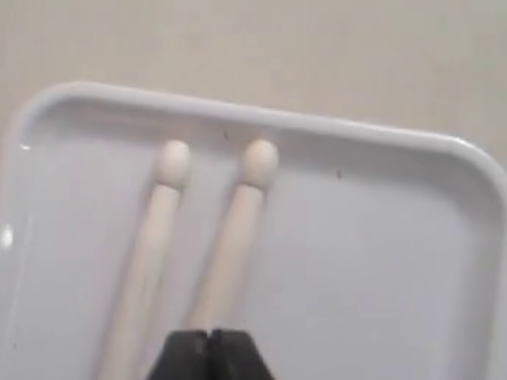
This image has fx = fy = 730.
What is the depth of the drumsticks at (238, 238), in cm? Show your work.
Real size ~ 1.4 cm
Endpoints: (218, 231), (253, 243)
Apparent size = sqrt((253 - 218)**2 + (243 - 231)**2) = 37 px
Distance = focal length * real size / apparent size = 730 * 1.4 / 37 = 27.6 cm
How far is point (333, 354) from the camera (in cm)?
26.7
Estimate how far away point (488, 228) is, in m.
0.262
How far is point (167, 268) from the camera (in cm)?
27.8
